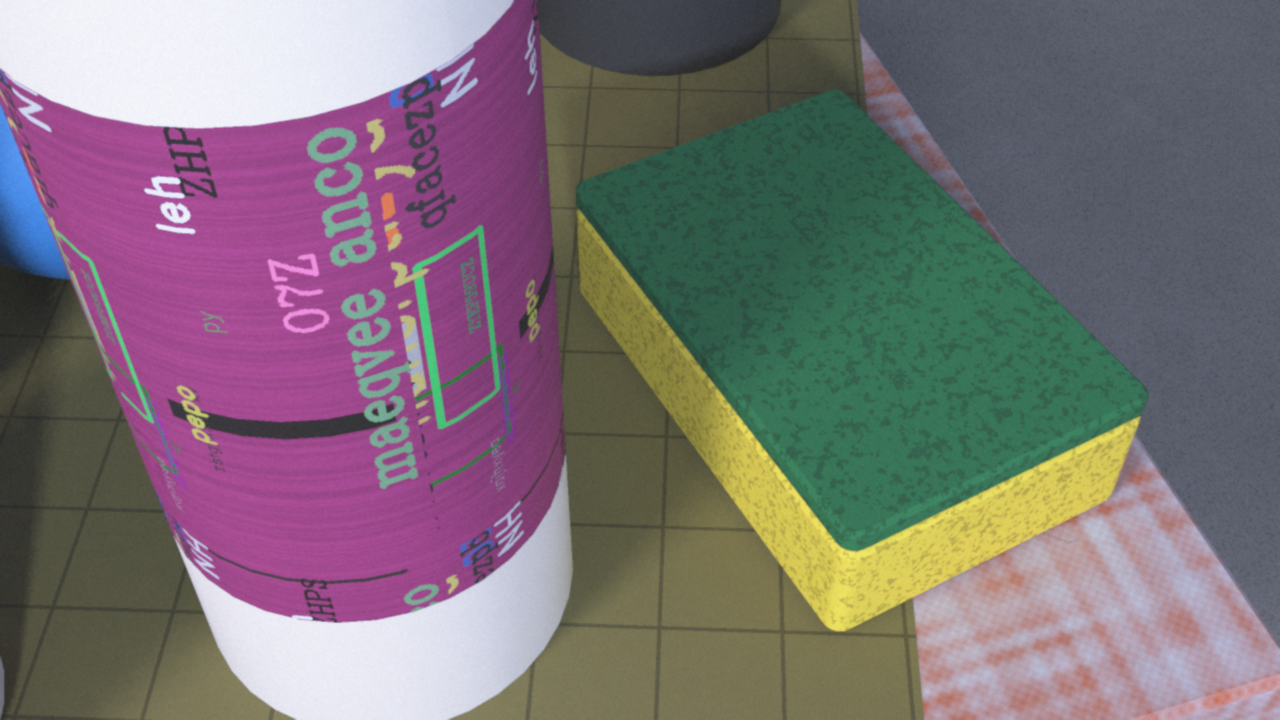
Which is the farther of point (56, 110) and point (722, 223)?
point (722, 223)

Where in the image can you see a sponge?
[852,353]

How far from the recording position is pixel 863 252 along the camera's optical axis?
331mm

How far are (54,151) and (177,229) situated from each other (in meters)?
0.018

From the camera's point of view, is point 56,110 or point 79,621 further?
point 79,621

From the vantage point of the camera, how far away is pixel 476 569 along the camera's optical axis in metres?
0.265

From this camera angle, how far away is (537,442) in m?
0.261

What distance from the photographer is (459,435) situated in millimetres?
238

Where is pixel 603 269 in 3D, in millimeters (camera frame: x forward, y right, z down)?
(348, -8, -21)

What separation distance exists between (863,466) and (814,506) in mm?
13

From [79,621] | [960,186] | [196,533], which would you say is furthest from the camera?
[960,186]

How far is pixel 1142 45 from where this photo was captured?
4.838 ft

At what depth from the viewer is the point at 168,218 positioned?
19.3cm

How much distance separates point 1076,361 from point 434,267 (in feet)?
0.508

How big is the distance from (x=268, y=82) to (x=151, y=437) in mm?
84

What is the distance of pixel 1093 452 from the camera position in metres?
0.307

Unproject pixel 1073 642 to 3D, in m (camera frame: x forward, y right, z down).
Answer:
(0.306, 0.088, 0.057)

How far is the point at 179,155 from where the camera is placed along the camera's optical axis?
0.605 feet
